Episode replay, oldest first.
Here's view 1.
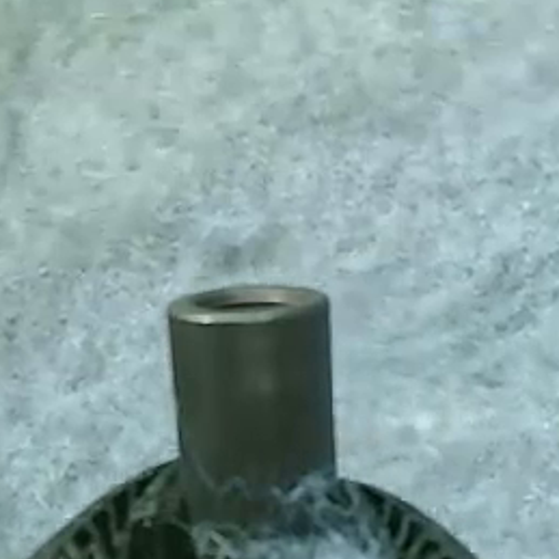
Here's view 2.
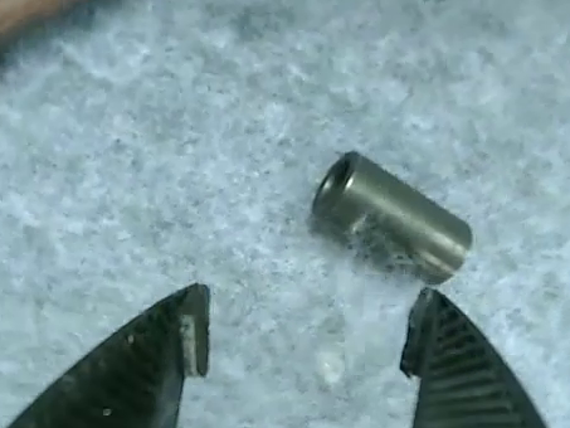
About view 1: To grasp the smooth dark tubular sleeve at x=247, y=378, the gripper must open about 1.7 centimetres.
